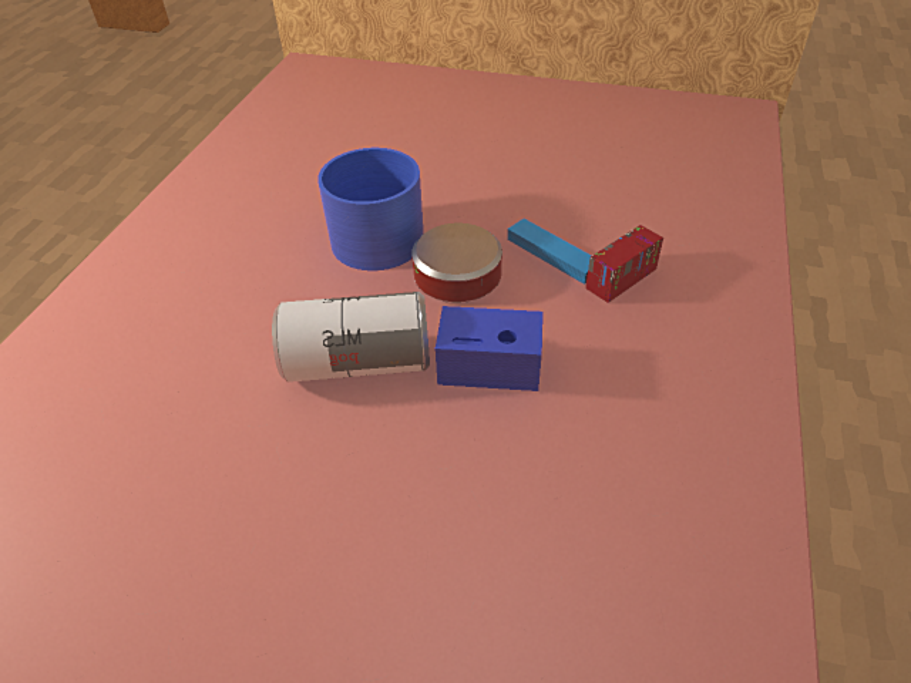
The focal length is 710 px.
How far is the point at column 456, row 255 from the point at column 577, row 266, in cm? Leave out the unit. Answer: 12
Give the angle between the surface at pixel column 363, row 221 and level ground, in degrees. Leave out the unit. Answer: 90
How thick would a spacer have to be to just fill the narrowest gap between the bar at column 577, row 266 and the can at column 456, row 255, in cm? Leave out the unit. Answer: 3
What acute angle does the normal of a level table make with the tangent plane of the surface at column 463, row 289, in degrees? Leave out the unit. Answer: 0
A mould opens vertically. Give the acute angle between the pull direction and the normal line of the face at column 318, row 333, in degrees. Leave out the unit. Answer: 37
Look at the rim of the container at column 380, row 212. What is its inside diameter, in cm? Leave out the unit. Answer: 9
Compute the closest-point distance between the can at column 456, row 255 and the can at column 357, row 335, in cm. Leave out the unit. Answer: 4
